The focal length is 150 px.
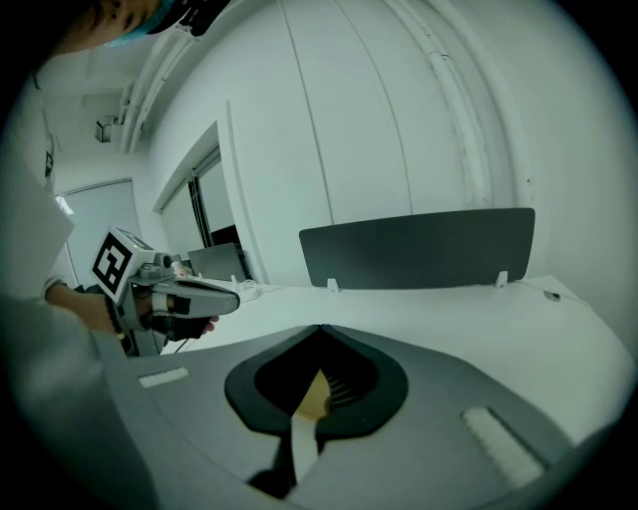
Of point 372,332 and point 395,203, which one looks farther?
point 395,203

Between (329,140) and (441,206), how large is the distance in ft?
1.563

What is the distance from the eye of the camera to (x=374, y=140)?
1.463 ft

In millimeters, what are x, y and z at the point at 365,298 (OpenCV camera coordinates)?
(150, 155, 485)

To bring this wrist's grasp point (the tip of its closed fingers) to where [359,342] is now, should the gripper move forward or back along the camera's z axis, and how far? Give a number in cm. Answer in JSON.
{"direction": "back", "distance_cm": 3.1}

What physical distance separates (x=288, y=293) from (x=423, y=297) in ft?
1.670

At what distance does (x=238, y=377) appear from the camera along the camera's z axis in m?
0.047

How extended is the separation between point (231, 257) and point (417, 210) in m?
0.909

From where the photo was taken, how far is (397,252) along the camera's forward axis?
0.427 meters

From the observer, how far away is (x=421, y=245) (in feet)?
1.280

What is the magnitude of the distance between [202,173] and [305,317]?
4.974 feet

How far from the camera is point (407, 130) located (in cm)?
39.2

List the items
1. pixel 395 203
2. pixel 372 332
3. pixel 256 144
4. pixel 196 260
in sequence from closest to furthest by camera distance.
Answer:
pixel 372 332
pixel 395 203
pixel 256 144
pixel 196 260

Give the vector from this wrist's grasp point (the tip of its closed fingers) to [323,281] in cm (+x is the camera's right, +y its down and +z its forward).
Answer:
(1.7, 5.8, 46.6)

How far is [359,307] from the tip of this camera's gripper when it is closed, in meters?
0.385

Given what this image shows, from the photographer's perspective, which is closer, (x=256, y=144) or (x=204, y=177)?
(x=256, y=144)

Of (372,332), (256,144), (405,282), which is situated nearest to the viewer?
(372,332)

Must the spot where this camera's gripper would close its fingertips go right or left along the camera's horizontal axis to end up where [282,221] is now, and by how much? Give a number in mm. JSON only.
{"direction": "left", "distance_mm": 175}

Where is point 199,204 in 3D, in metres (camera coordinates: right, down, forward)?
(-1.169, -0.464, 1.190)

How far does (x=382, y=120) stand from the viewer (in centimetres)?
40.7

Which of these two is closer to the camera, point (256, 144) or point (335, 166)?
point (335, 166)

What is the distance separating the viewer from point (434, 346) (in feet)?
0.828

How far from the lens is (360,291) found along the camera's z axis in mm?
530

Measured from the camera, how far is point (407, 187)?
460mm

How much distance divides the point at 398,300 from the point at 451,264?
0.198 m

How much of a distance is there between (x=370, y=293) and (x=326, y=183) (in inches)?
17.55

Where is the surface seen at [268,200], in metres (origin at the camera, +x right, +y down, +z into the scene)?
(-0.253, -0.251, 0.685)
